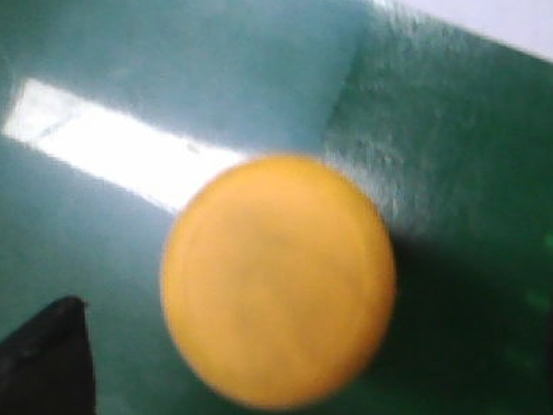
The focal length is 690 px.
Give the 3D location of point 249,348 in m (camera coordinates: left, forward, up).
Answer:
(0.004, 0.115, -0.023)

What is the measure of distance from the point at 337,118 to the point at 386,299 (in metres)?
0.079

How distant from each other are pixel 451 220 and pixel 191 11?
3.61 inches

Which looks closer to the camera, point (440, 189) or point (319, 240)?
point (319, 240)

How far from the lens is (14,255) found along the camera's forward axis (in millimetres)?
193

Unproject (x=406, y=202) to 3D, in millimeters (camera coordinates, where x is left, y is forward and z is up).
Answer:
(-34, 181, 1)

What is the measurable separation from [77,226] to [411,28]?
0.346 feet

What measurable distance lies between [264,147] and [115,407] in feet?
0.254

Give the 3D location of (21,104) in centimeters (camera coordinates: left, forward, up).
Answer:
(7.1, 19.6, 2.9)

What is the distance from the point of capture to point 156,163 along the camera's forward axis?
19.0 cm

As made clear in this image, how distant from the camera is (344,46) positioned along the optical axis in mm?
186

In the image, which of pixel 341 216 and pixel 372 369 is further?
pixel 372 369

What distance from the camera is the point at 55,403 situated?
10.3 cm

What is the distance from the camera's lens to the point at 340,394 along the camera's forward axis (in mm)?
181

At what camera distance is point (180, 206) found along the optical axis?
0.619ft

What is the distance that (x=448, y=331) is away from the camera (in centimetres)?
17.8

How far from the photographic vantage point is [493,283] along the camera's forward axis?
0.177 meters

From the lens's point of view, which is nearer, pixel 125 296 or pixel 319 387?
pixel 319 387

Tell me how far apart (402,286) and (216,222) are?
7.7 cm

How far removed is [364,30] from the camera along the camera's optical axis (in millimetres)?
186

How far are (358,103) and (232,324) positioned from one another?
0.290 ft
